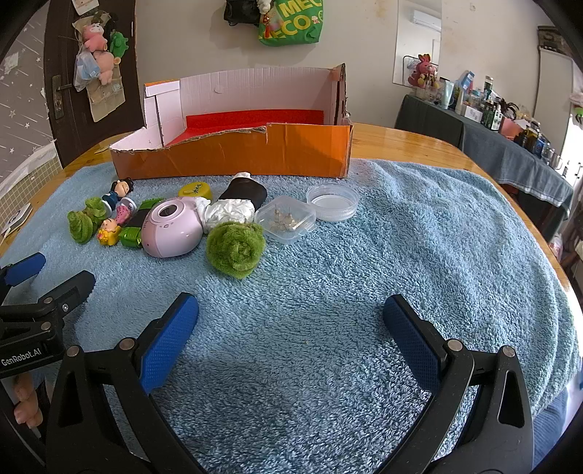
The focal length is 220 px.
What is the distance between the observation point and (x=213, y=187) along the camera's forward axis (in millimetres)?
199

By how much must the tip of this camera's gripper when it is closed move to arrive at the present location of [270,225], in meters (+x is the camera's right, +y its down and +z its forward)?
(-0.015, -0.042, 0.024)

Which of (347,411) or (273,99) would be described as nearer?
(347,411)

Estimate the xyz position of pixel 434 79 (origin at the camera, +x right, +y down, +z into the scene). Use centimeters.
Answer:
(81.6, -86.9, 83.7)

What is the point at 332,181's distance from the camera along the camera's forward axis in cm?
20.7

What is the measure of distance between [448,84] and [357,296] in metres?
1.266

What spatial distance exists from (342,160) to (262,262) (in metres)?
0.124

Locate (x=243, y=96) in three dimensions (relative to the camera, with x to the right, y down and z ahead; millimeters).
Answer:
(-81, -238, 331)

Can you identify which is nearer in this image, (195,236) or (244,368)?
(244,368)

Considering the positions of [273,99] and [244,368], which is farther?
[273,99]

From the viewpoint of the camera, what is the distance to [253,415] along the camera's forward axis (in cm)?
6.9

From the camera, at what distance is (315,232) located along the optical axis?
0.153m

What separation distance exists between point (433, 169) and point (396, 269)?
0.188 m

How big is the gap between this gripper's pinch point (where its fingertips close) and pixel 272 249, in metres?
0.031

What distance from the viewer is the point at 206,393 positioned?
2.94 inches

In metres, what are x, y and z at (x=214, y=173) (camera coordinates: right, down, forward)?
(-0.076, -0.061, 0.213)

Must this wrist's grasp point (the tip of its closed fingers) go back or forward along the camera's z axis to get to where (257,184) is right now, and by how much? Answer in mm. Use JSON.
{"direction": "forward", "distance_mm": 43}

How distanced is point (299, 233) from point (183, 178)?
14.9 cm

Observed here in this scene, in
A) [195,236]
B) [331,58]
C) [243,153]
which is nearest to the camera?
[195,236]

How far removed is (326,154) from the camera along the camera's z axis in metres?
0.190

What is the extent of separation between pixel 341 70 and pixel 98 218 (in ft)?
0.968

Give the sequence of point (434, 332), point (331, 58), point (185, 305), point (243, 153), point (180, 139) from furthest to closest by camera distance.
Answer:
point (331, 58), point (180, 139), point (243, 153), point (185, 305), point (434, 332)

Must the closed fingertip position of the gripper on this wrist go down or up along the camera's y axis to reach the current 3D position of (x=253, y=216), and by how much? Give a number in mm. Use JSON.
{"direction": "up", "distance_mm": 48}

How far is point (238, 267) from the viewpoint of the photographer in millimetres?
114

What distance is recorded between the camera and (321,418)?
0.224 feet

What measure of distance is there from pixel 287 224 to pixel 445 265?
11.5cm

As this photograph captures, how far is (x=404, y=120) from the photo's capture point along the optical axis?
1.041 m
